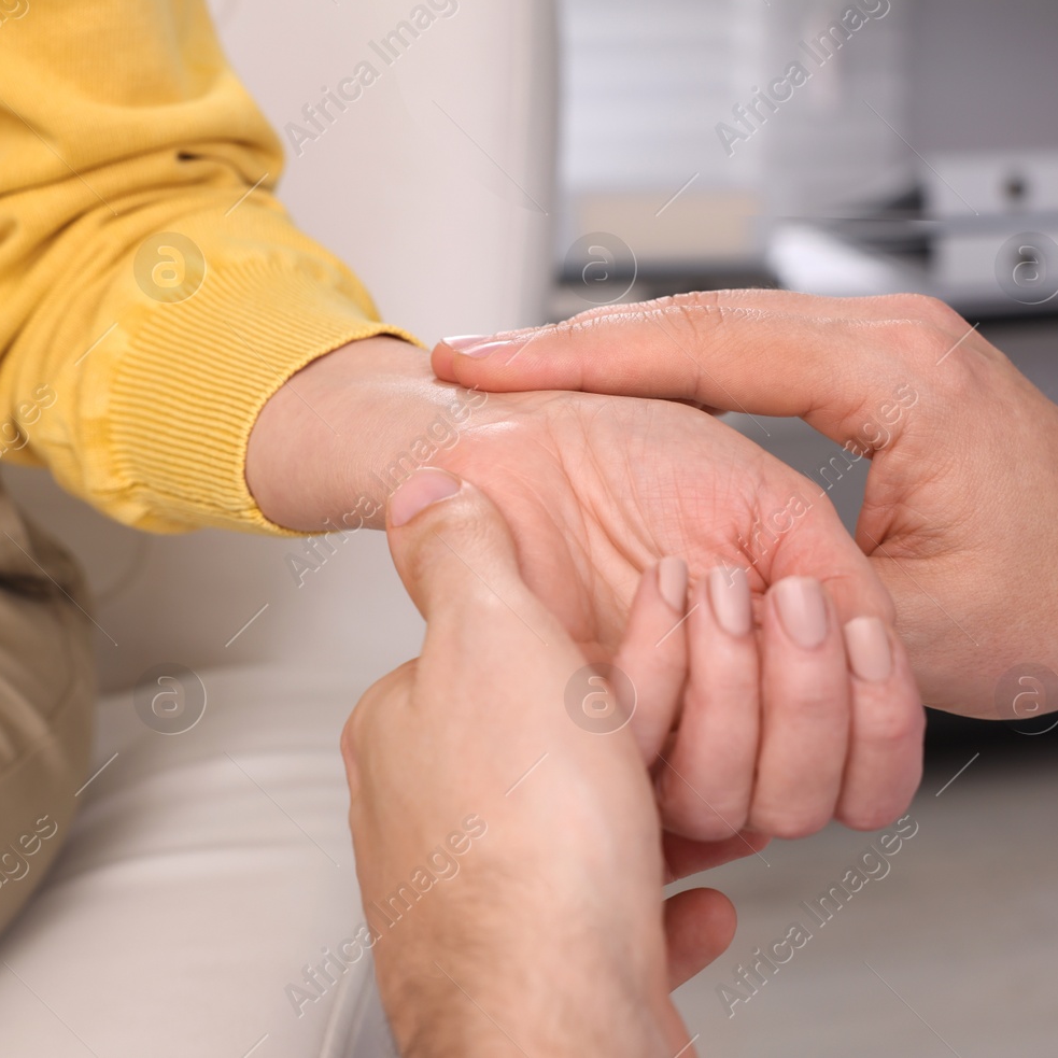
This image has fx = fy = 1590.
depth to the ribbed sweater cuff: 0.421m.
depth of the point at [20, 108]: 0.440m.
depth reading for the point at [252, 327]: 0.429m.
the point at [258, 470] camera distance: 0.417m.
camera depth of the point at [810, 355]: 0.393m.
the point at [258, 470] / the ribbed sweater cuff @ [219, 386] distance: 0.025m.
